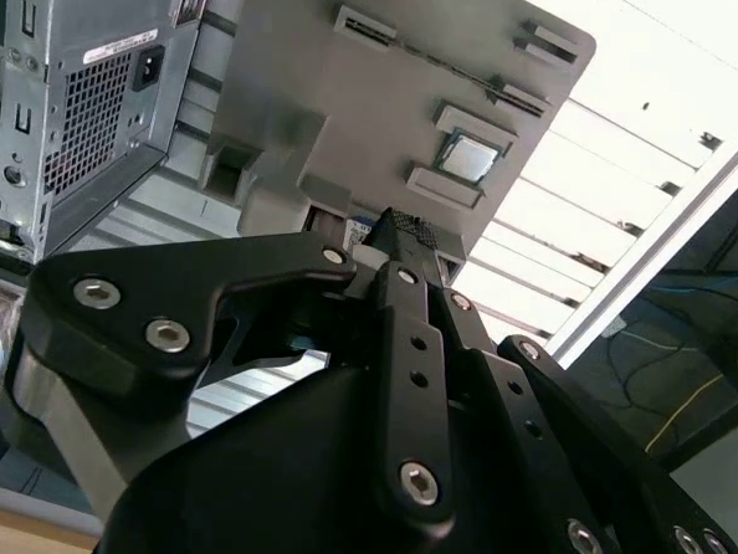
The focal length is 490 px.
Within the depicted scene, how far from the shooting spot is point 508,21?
0.30 meters

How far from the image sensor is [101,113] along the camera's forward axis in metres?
0.26

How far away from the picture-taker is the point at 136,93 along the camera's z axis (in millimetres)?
297

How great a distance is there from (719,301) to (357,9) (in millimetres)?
1445

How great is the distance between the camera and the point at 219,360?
0.10 meters

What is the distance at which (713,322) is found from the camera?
4.546 feet

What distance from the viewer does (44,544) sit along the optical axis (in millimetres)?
939

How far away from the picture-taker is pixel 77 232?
0.849 feet

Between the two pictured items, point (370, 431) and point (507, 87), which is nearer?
point (370, 431)

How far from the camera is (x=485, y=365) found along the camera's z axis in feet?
0.33

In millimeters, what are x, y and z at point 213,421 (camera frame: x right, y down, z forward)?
(-167, 155, 529)

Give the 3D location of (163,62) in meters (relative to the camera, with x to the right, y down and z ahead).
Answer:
(-0.133, -0.139, 0.314)

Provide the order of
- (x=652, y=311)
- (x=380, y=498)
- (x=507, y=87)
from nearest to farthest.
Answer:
(x=380, y=498)
(x=507, y=87)
(x=652, y=311)

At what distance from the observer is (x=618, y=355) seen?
1.50m

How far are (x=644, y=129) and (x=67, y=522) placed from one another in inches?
45.89

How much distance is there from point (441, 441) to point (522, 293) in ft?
1.22

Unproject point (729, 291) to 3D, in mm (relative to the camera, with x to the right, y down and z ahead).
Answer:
(981, 39, 1322)

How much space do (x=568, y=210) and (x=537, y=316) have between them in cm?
10.4

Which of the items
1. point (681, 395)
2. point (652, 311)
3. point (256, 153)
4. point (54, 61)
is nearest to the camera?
point (54, 61)

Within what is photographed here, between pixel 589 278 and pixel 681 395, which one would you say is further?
pixel 681 395

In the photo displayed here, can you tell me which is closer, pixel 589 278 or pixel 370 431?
pixel 370 431

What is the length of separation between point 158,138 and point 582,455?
13.60 inches

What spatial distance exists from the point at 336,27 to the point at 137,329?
0.882 ft
